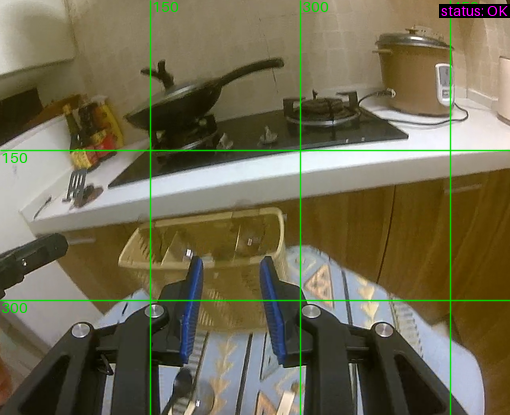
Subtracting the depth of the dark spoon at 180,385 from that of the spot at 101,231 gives 279 mm.
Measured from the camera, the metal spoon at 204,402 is 220 mm away.
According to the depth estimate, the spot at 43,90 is 779 mm from the camera.
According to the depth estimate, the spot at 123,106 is 892 mm from the camera.
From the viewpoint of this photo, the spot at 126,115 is 595 mm away.
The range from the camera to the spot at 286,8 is 677 mm.
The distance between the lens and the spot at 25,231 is 505 mm.
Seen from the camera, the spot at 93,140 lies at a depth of 758 mm.
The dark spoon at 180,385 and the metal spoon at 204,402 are 40 mm apart.
